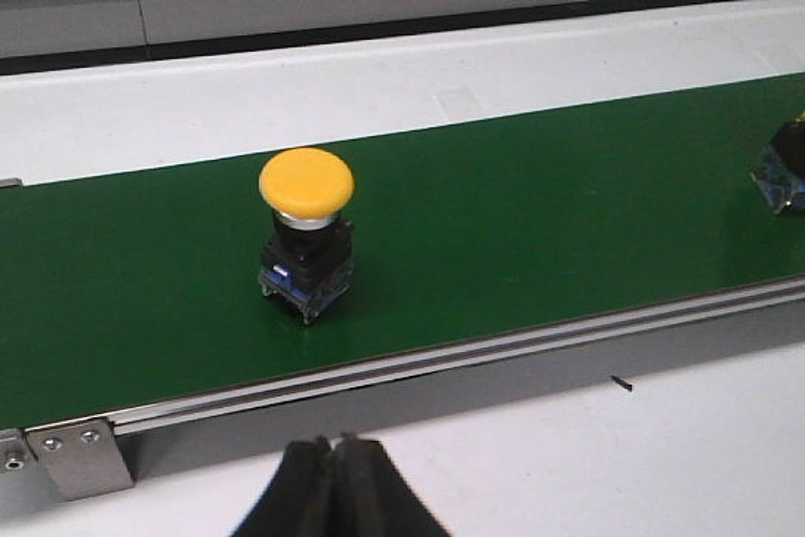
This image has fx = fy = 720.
Edge to edge, the yellow button spans 4 cm.
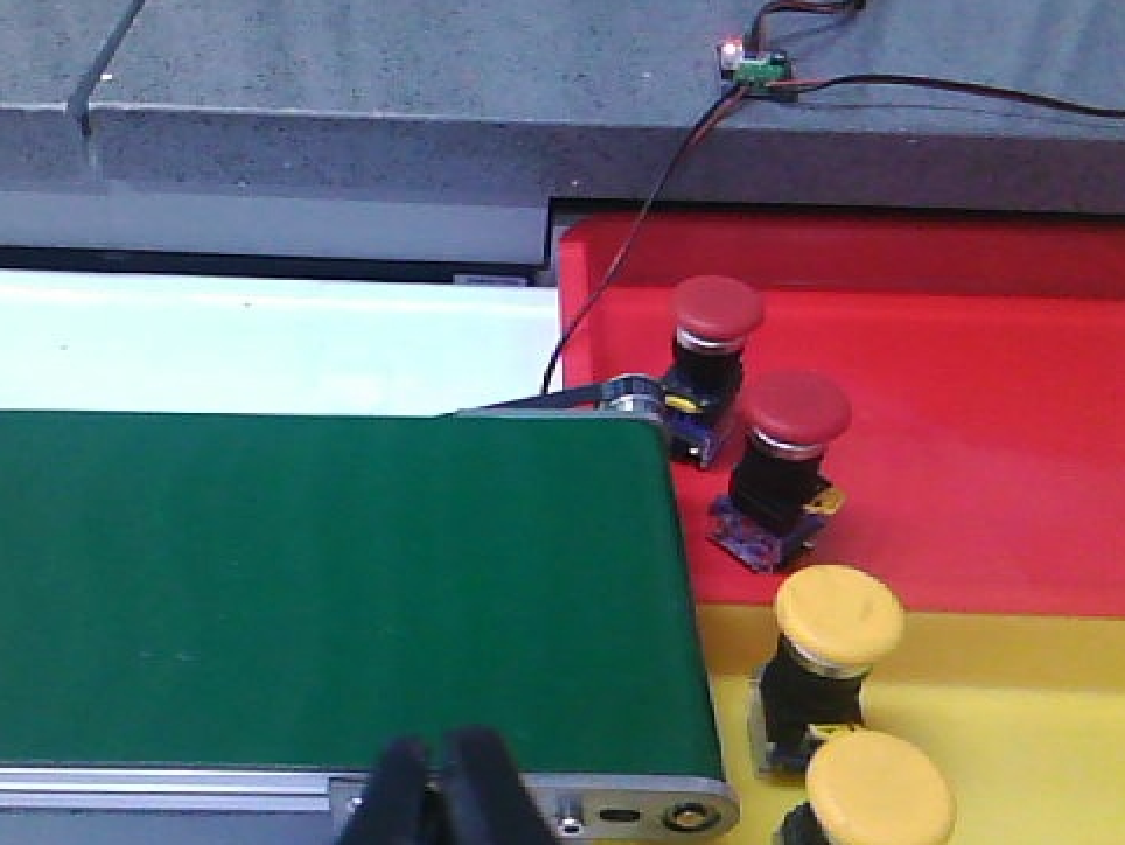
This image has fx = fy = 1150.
Edge to edge, the red button near (715,309) spans 3 cm.
